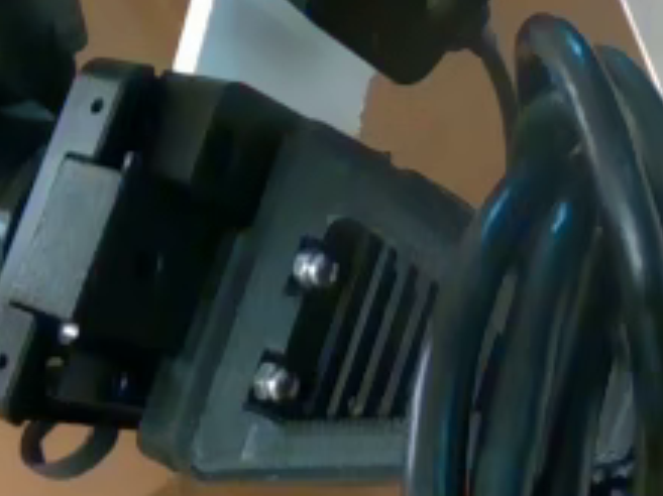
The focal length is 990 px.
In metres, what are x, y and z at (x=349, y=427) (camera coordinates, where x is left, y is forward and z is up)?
(-0.004, 0.173, -0.031)

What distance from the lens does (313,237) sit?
178 millimetres

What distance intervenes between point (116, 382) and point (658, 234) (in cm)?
12.0

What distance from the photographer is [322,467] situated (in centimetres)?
17.1

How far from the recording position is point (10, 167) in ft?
0.734

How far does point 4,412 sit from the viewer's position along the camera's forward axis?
0.174m

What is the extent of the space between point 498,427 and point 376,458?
84 mm

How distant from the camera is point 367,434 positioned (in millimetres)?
171

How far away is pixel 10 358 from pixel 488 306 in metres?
0.106

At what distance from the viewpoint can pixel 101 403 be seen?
18.5 cm

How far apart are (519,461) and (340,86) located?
0.145 meters

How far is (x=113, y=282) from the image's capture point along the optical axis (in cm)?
17.6

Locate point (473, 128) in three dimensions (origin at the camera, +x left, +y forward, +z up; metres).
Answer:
(-0.148, 1.000, 0.123)

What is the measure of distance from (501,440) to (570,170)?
2.9cm

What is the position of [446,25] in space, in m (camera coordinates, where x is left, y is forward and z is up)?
(-0.026, 0.214, 0.049)

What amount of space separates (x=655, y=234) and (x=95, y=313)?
4.34 inches

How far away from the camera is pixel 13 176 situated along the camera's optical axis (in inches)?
8.67

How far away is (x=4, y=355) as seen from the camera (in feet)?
0.579
